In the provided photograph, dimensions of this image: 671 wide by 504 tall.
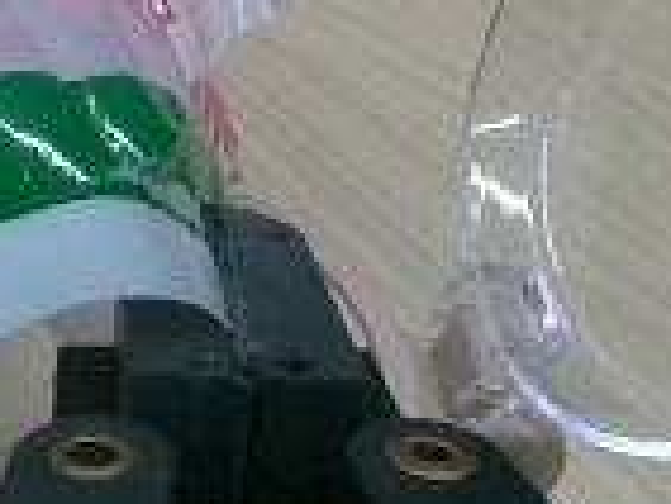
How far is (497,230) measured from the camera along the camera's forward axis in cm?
16.1

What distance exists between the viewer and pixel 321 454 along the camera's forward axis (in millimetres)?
84

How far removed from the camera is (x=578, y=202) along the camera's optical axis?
16.3 centimetres

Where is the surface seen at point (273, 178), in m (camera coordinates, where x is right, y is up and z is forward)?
(-0.020, 0.023, 0.319)

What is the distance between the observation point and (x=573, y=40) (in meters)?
0.16

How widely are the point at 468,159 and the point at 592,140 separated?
0.02 meters

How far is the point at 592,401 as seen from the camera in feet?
0.47

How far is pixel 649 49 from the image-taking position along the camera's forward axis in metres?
0.16

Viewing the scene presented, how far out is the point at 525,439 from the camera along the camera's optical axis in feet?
0.55

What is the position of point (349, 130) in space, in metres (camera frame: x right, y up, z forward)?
(0.003, 0.039, 0.341)

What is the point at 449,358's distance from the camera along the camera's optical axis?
0.532ft

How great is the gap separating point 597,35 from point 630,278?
0.04 meters

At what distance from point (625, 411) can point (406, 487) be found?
75 millimetres

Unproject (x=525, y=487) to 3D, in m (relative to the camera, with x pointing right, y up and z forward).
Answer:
(0.012, -0.016, 0.074)

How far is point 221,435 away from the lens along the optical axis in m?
0.08

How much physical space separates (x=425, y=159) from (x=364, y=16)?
76 mm

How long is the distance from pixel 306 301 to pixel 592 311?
7.3 centimetres
